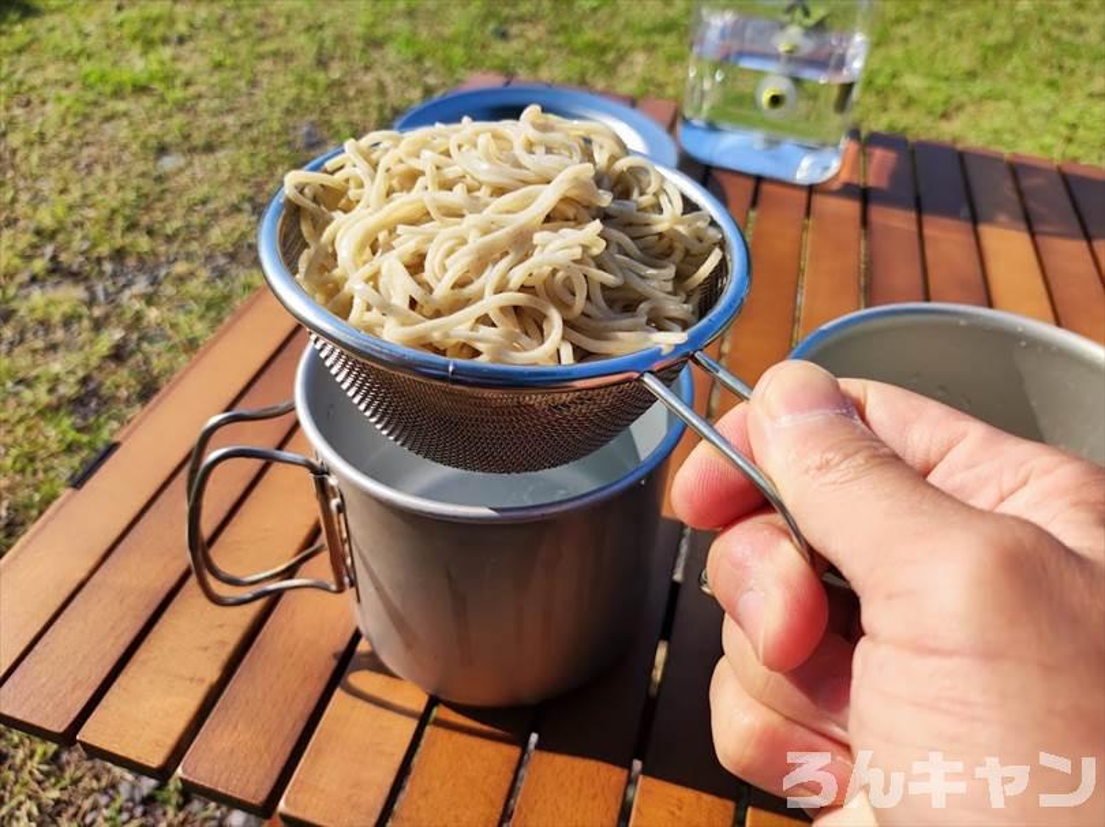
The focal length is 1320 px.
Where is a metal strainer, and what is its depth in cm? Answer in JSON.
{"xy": [516, 392], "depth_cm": 28.5}
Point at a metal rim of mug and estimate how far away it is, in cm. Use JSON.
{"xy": [456, 509], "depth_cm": 30.0}
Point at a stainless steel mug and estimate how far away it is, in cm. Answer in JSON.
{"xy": [463, 549], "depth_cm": 31.1}
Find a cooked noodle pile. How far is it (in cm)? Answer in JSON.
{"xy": [505, 242], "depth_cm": 31.3}
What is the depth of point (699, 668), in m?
0.365
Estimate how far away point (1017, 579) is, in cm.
24.5
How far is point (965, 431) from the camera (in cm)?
29.5
